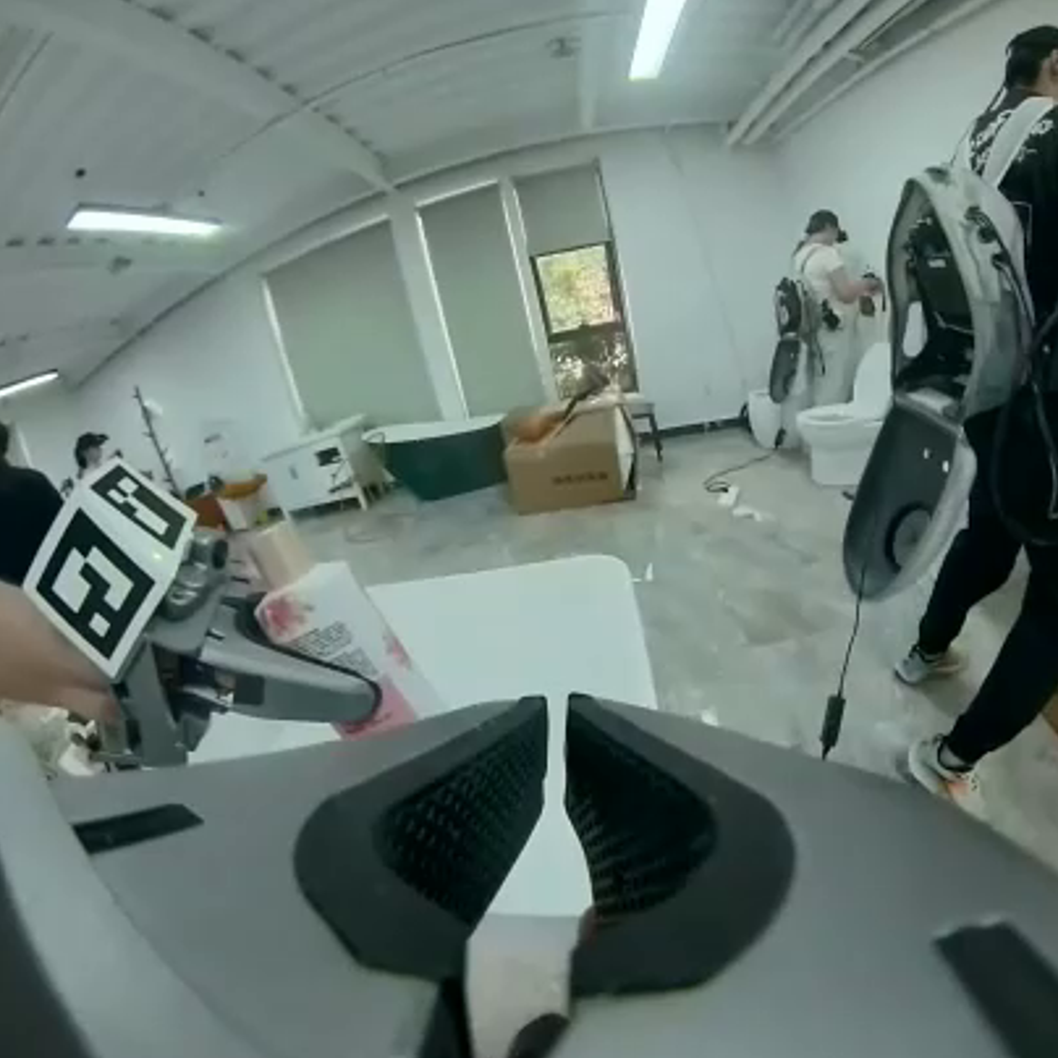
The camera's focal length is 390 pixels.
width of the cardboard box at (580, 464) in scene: 523 millimeters
